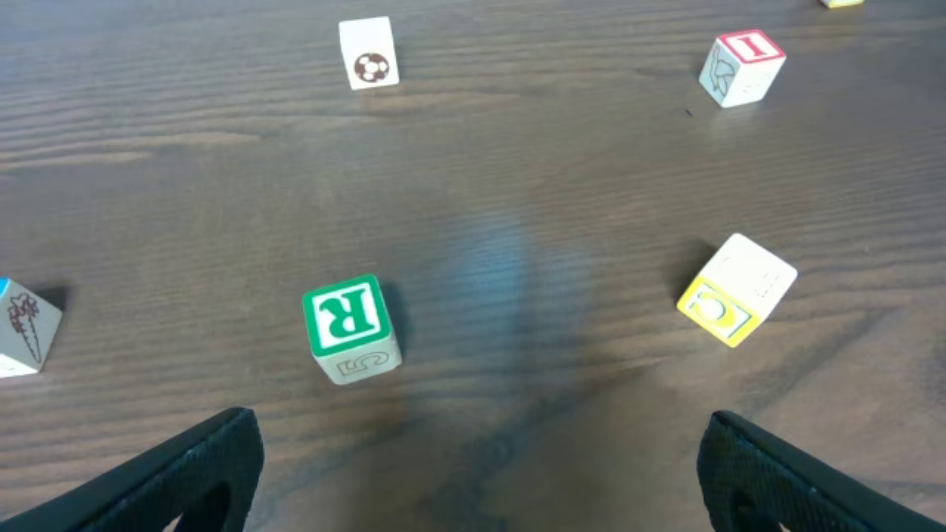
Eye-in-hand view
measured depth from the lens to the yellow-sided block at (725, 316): 20 cm.
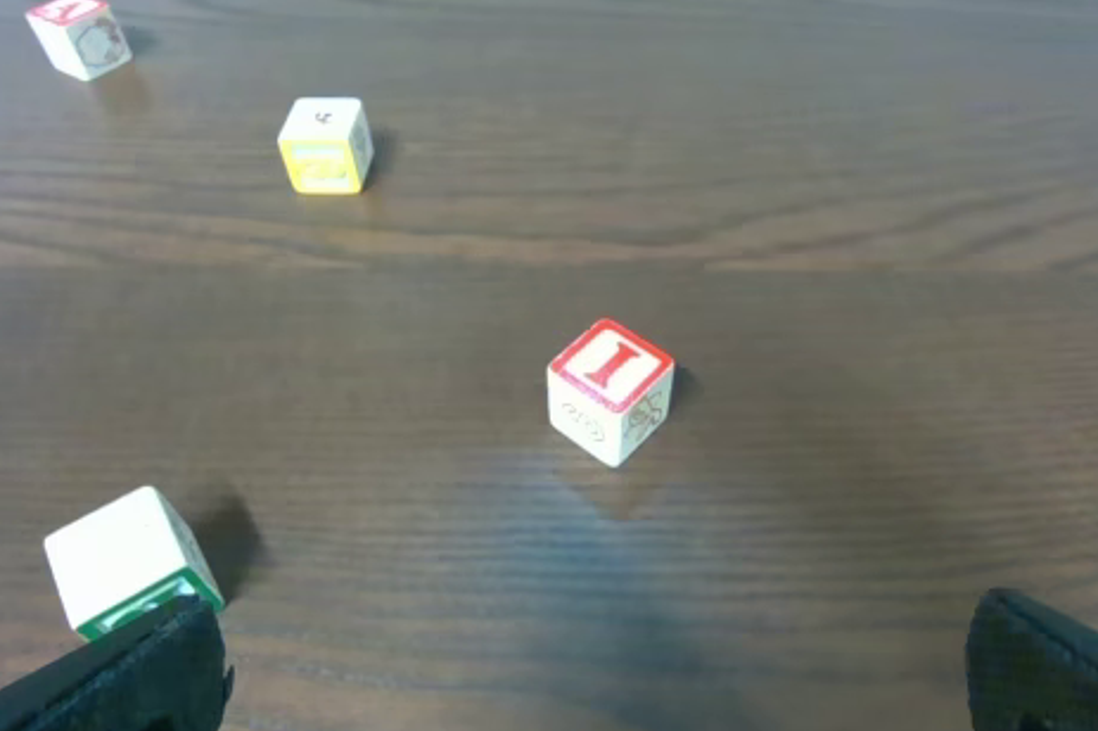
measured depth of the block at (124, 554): 20 cm.
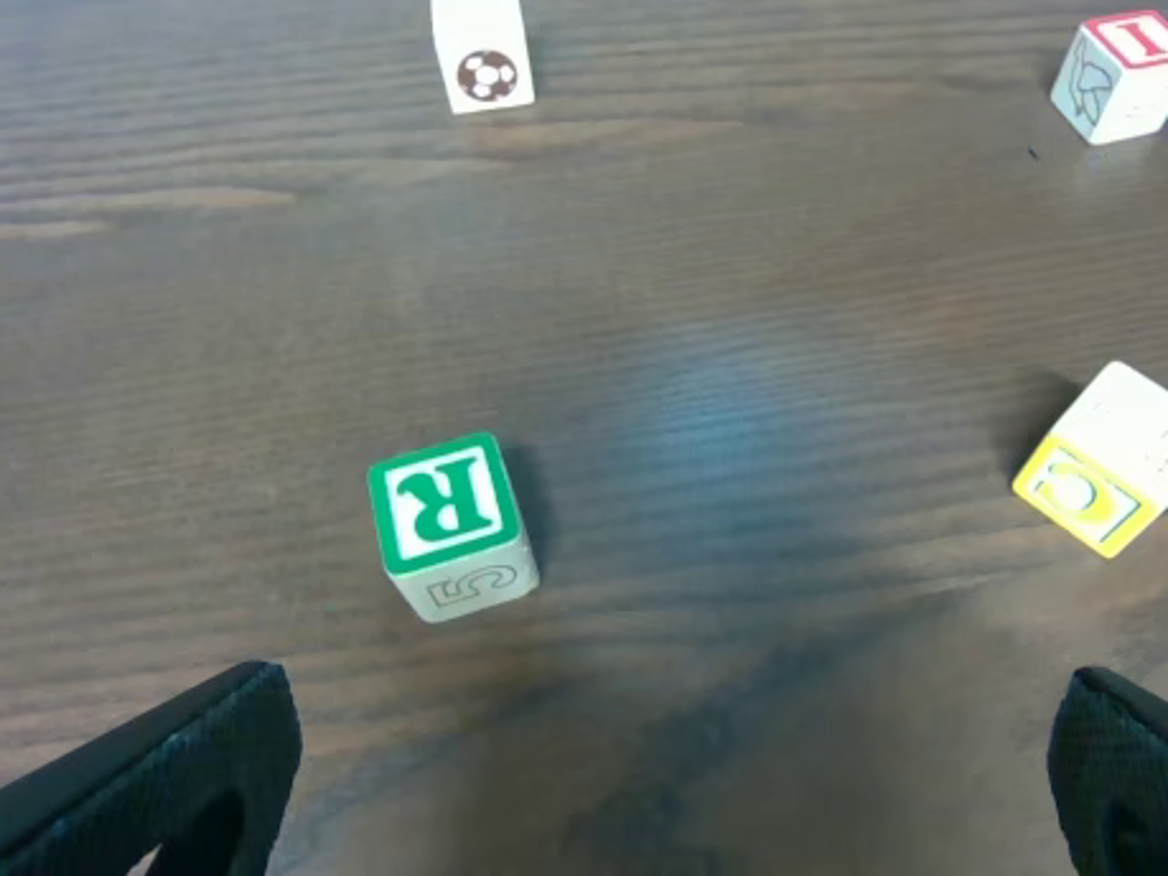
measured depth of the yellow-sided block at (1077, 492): 20 cm.
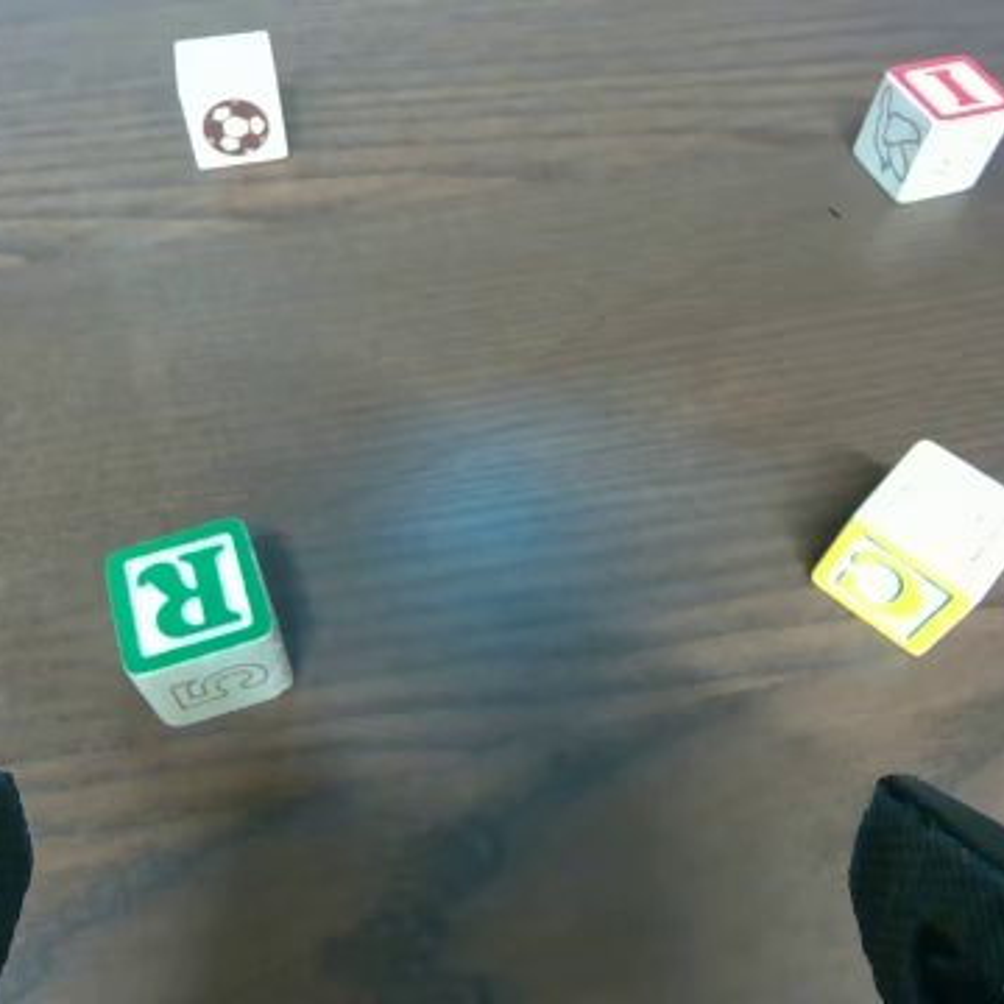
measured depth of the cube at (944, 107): 27 cm.
